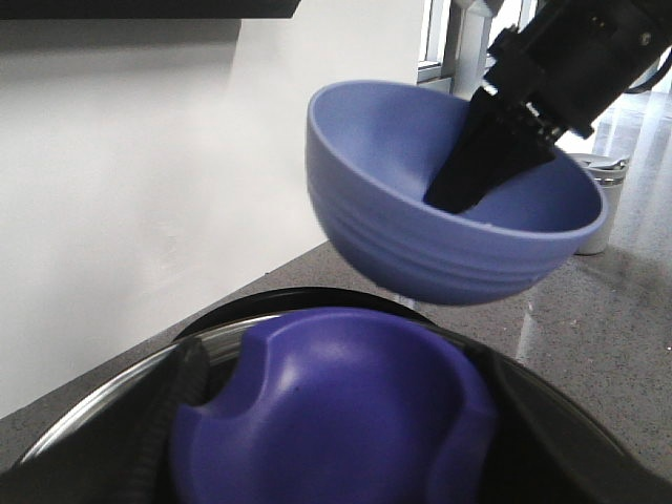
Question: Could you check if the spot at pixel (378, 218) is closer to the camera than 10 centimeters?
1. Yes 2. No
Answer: 2.

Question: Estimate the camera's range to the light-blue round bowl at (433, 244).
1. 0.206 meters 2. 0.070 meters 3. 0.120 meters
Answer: 1.

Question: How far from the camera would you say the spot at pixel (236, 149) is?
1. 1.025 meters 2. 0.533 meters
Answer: 2.

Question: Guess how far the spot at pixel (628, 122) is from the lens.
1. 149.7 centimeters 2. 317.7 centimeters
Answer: 1.

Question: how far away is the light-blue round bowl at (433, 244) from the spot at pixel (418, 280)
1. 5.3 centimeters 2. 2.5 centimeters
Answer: 2.

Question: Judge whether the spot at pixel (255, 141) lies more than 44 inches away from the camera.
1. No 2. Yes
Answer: 1.

